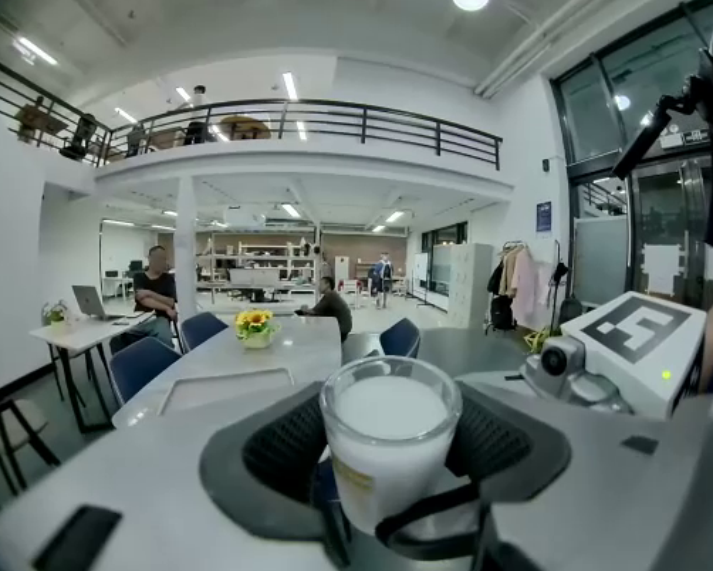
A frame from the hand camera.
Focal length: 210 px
Farther one, the point at (x=293, y=128) or the cup seen at (x=389, y=422)?
=> point at (x=293, y=128)
Estimate how far the point at (x=293, y=128) lies from the cup seen at (x=389, y=422) in the physical scene. In m, please. Round it. Number only.
=> 4.0
am i right that the point at (x=521, y=223) is further from camera than the point at (x=556, y=171)
=> yes
